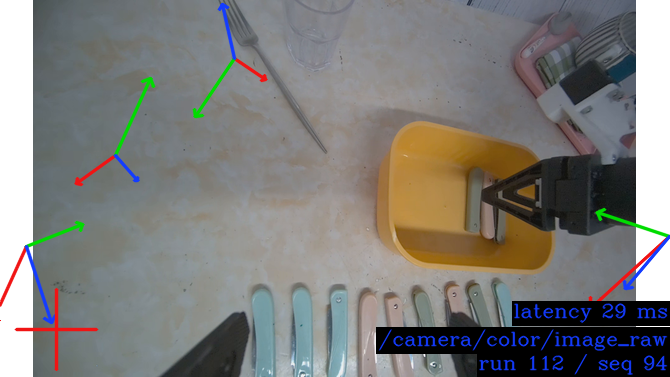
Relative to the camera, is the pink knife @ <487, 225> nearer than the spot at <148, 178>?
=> No
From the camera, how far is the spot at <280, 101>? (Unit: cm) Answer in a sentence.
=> The distance between the lens and the spot at <280, 101> is 28.7 cm.
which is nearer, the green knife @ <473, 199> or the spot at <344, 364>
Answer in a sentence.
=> The green knife @ <473, 199> and the spot at <344, 364> differ in depth, and the closer of them is the spot at <344, 364>.
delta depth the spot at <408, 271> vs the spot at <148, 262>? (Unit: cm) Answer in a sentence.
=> The additional distance from the camera to the spot at <408, 271>, beyond the spot at <148, 262>, is 6.8 cm.
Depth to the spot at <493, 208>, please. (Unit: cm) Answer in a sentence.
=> The distance from the camera to the spot at <493, 208> is 32.6 cm.
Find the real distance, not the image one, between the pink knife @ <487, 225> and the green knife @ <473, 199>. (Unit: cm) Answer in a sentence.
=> A straight line from the pink knife @ <487, 225> to the green knife @ <473, 199> would be 4.1 cm long.
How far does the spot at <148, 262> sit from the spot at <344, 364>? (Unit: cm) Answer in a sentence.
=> The spot at <344, 364> and the spot at <148, 262> sit about 24.1 cm from each other.
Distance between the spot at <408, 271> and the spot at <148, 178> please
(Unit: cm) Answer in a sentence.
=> From the spot at <408, 271> to the spot at <148, 178> it is 33.5 cm.
